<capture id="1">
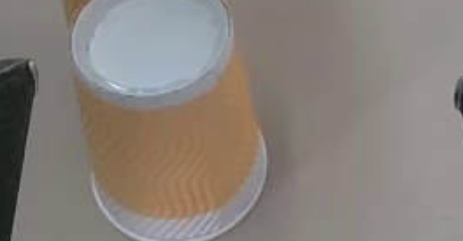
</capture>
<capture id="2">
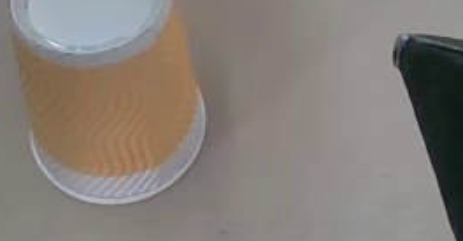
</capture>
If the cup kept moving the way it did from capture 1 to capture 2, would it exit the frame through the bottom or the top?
the top
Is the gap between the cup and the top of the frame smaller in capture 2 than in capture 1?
yes
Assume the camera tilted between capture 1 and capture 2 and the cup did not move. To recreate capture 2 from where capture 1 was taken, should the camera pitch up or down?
down
